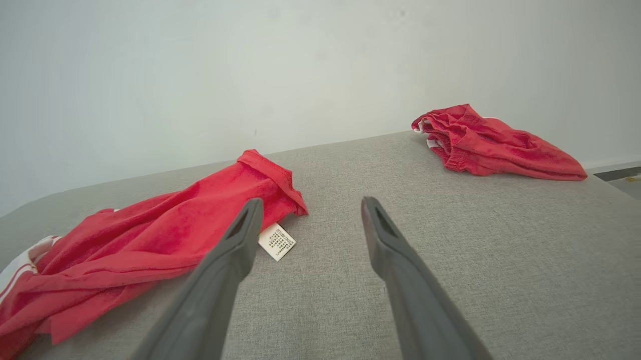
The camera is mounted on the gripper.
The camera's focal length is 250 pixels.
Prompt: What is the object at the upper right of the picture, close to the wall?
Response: A crumpled red garment

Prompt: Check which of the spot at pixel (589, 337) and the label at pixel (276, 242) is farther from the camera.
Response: The label at pixel (276, 242)

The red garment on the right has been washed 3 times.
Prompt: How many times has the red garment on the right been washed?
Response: The red garment on the right has been washed 3 times.

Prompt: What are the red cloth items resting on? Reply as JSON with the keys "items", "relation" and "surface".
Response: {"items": "red cloth items", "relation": "on", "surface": "grey fabric-like surface"}

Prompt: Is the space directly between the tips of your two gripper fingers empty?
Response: Yes, it's empty.

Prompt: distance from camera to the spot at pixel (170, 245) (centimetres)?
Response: 22.0 cm

